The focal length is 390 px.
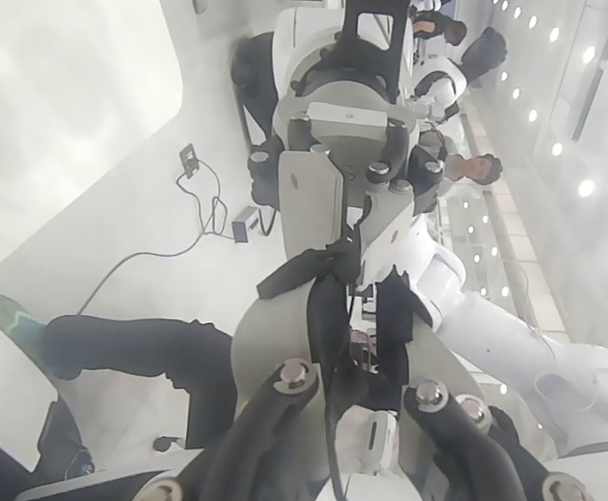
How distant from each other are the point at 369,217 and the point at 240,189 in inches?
91.76

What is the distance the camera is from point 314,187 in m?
0.137

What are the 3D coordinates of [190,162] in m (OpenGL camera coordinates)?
(-0.474, 0.374, -1.956)

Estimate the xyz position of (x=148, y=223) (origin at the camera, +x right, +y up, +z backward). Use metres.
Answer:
(-0.576, 0.086, -1.689)

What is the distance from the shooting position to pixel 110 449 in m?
1.344

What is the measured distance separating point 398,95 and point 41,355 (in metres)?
1.149

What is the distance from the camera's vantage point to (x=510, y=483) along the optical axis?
0.061 metres

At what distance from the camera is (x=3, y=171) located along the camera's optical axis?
34.5 centimetres

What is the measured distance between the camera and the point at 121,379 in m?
1.405

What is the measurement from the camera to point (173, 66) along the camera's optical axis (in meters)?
0.554

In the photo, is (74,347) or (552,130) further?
(552,130)

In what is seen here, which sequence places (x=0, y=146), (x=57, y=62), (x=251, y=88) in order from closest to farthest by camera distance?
(x=0, y=146), (x=57, y=62), (x=251, y=88)

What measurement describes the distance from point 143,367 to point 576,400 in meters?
0.941

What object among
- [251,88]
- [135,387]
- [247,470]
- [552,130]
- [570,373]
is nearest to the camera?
[247,470]

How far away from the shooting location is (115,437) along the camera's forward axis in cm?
137.3

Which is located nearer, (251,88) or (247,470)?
(247,470)

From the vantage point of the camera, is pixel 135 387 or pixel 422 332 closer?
pixel 422 332

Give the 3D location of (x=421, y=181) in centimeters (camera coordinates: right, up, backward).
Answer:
(5.4, 3.0, -17.1)

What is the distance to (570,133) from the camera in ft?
17.033

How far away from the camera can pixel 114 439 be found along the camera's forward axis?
1.366 metres

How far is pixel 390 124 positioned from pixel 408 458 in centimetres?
14.6

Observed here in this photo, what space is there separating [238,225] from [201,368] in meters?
1.469

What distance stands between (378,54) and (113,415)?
146.6 centimetres
